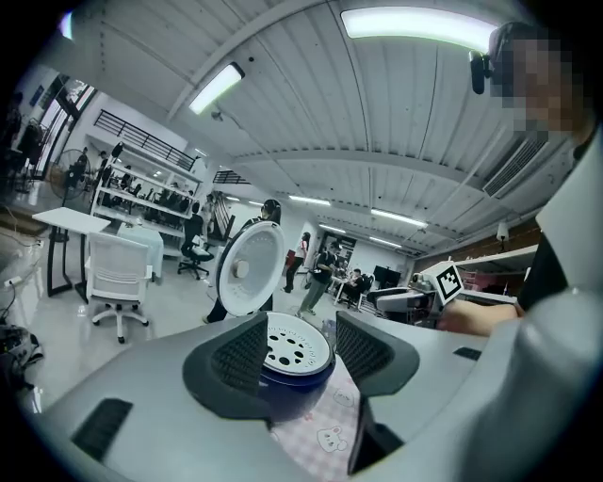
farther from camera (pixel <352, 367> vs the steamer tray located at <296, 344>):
The steamer tray located at <296, 344>
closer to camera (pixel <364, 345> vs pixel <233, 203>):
Pixel <364, 345>
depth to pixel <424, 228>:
2.72 metres
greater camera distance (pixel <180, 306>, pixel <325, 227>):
Pixel <325, 227>
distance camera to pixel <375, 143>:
1.62 metres
